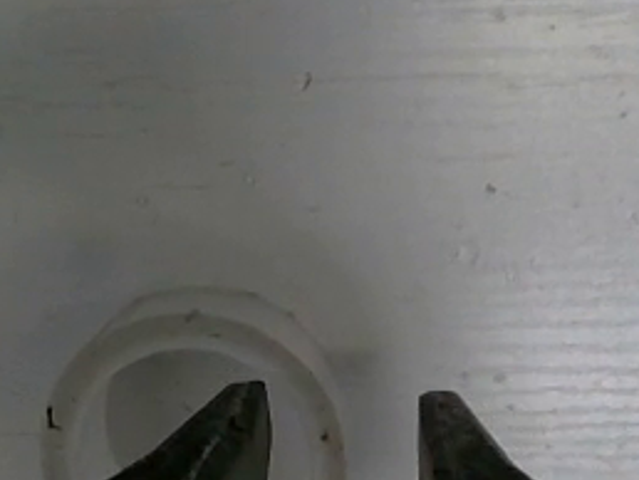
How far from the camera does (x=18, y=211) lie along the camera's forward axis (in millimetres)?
169

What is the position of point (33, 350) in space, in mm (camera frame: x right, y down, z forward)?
(-50, 20, 173)

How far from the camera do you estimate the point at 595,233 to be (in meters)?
0.166

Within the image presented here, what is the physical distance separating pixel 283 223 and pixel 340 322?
0.78 inches

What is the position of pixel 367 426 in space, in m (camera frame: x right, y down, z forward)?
(0.009, 0.034, 0.173)

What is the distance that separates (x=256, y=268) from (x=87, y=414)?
3.7 cm

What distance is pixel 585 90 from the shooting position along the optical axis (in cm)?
16.2

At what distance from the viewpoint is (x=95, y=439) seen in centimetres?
16.9

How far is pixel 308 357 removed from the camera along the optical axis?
6.24 inches

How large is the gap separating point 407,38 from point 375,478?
7.8cm

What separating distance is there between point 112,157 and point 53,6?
0.026m

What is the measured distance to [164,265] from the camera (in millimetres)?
170

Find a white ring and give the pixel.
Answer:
[134,407]

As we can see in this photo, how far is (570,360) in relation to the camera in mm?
170

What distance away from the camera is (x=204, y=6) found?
0.162m
